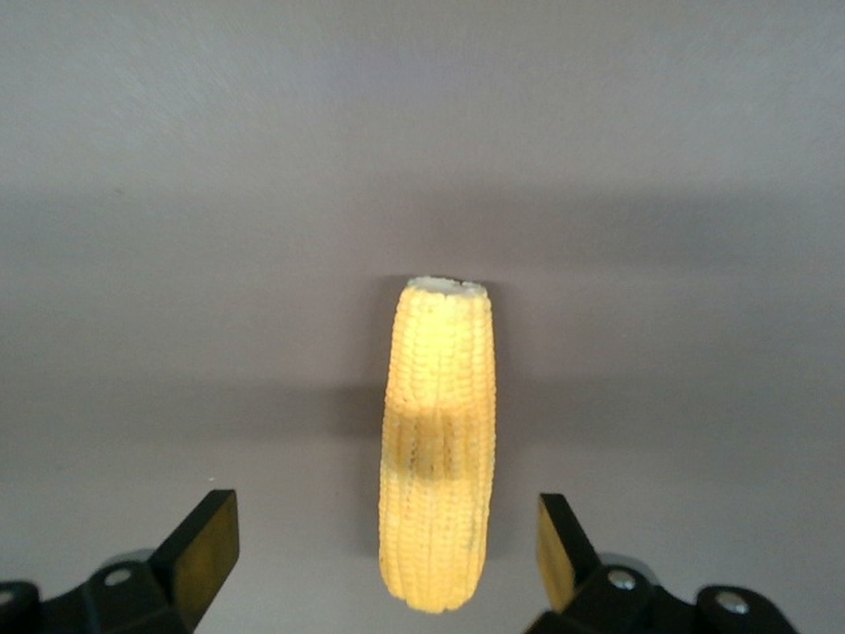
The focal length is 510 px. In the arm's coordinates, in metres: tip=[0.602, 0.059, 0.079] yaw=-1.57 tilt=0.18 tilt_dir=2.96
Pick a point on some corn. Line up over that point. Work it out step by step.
Corn: at (439, 429)
Where the gripper would land: (400, 439)
Error right in the image ≈ 0.016 m
Error up in the image ≈ 0.006 m
Image right, in the arm's axes = (cos(yaw), sin(yaw)) = (cos(-1.57), sin(-1.57)) = (0.001, -1.000)
Image up, in the arm's axes = (-sin(yaw), cos(yaw)) = (1.000, 0.001)
Move = error right × image right + error up × image up = 0.016 × (0.001, -1.000) + 0.006 × (1.000, 0.001) = (0.006, -0.016) m
Target = tip + move = (0.602, 0.059) + (0.006, -0.016) = (0.608, 0.043) m
Length of the move = √(0.006² + (-0.016)²) = 0.017 m
Lined up already (within 0.02 m)? 0.017 < 0.02, so yes
